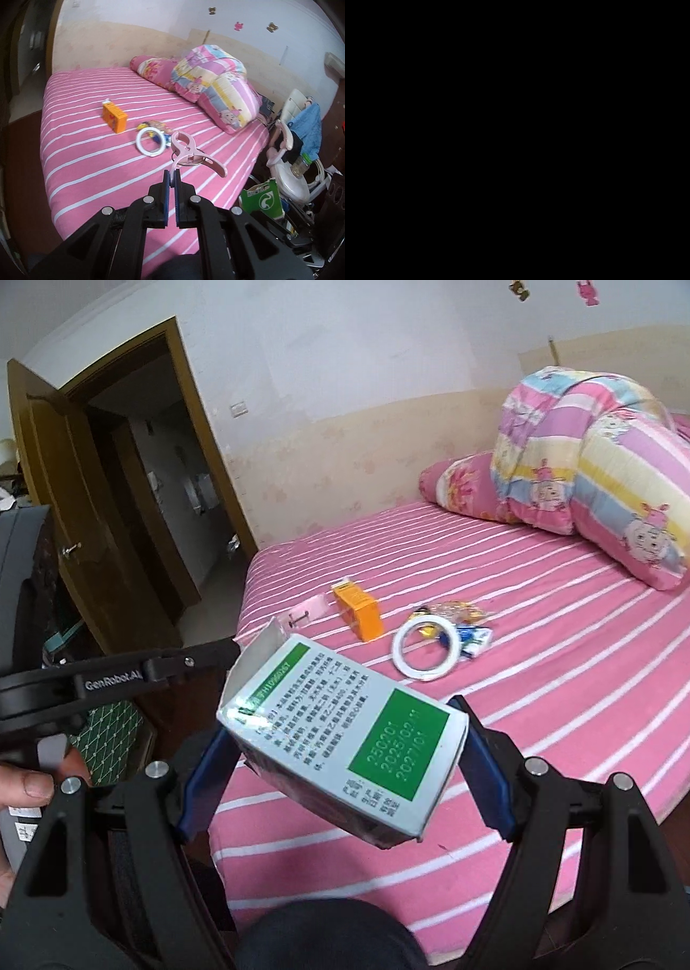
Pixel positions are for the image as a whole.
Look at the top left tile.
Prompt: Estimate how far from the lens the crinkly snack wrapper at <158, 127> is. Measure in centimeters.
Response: 50 centimeters

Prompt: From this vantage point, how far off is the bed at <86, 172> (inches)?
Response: 12 inches

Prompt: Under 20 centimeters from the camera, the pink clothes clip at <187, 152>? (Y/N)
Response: Y

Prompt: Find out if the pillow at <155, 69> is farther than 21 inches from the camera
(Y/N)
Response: Y

